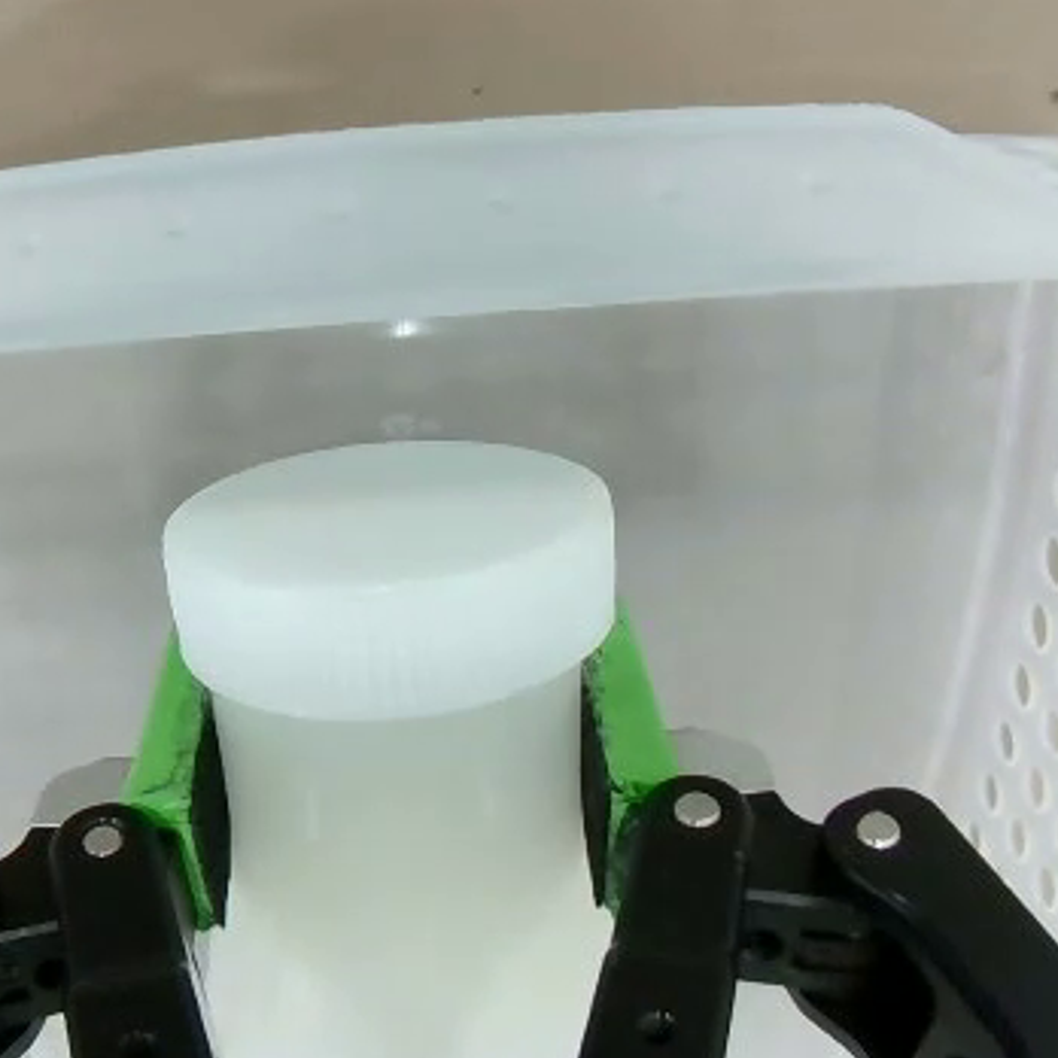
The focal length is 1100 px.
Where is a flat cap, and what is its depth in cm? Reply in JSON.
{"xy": [387, 576], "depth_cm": 11.6}
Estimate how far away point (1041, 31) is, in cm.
12.8
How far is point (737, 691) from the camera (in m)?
0.173
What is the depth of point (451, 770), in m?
0.119
